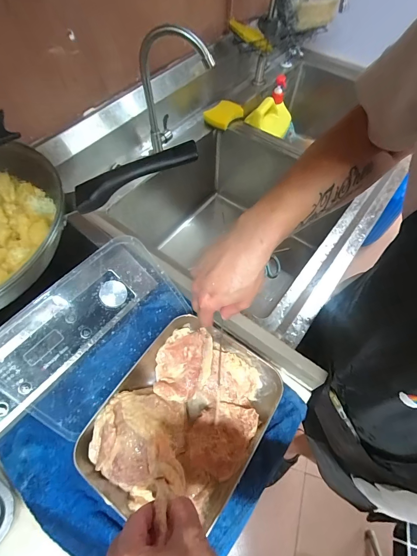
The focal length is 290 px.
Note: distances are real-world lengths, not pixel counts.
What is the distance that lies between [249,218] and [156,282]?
7.90 inches

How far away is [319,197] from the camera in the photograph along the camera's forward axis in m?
0.338

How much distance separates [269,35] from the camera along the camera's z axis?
2.798 feet

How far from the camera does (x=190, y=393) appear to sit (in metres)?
0.435

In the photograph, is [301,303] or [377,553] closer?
[301,303]

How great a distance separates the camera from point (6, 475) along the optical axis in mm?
404

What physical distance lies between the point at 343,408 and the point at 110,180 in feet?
1.413

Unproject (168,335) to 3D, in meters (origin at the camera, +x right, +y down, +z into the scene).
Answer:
(-0.065, 0.094, 0.478)

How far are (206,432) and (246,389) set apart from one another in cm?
8.4

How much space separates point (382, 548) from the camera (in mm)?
968

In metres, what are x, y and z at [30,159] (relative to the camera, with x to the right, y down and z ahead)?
(-0.259, -0.173, 0.429)

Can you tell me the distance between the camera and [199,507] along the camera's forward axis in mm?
375

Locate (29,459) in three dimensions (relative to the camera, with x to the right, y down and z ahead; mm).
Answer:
(-248, 252, 409)

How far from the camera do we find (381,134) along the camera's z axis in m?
0.317

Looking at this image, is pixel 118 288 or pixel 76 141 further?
pixel 76 141

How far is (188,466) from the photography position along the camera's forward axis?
39.2 centimetres

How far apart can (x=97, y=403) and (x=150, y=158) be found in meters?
0.353

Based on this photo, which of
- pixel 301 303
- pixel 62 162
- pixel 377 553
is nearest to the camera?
pixel 301 303

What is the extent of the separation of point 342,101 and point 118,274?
156.8 centimetres

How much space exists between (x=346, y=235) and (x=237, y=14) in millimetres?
788

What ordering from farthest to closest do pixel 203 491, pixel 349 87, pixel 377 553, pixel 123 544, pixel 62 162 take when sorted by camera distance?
pixel 349 87
pixel 377 553
pixel 62 162
pixel 203 491
pixel 123 544

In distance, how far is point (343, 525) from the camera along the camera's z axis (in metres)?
1.012

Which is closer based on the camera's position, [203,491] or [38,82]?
[203,491]
